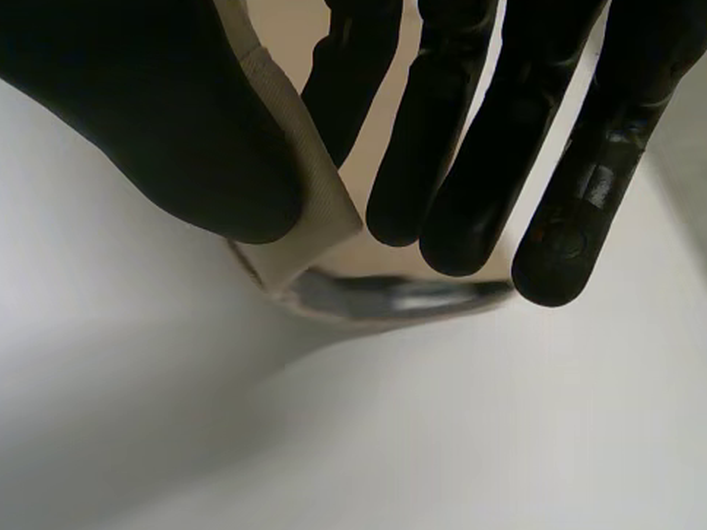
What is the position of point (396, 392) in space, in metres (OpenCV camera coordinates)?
(0.032, 0.093, 0.419)

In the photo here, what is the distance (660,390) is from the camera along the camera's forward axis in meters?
0.55

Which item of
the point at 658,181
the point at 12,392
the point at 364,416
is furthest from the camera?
the point at 658,181

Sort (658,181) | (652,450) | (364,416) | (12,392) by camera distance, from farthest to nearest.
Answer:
1. (658,181)
2. (652,450)
3. (364,416)
4. (12,392)

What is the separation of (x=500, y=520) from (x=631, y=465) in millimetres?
160

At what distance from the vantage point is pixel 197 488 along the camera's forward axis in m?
0.33

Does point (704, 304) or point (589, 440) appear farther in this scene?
point (704, 304)

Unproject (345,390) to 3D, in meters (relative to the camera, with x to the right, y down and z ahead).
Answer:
(-0.005, 0.087, 0.398)

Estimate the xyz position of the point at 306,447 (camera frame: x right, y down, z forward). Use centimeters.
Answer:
(-3.1, 11.9, 37.1)

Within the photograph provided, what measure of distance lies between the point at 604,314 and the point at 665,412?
0.367 feet

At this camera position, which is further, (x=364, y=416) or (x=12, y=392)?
(x=364, y=416)

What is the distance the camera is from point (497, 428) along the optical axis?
450 mm

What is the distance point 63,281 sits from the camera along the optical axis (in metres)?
0.33

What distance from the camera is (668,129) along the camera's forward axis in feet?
2.15

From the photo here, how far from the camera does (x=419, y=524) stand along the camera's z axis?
15.36 inches

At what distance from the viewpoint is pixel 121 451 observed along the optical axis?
31.8 centimetres

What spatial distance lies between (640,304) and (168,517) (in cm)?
49.9

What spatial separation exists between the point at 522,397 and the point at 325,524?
0.20m

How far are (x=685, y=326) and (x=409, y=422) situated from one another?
15.08 inches

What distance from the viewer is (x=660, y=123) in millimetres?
661

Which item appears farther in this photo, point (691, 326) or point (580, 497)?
point (691, 326)

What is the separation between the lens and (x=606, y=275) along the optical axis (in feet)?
1.92

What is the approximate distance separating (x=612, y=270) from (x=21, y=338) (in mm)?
534
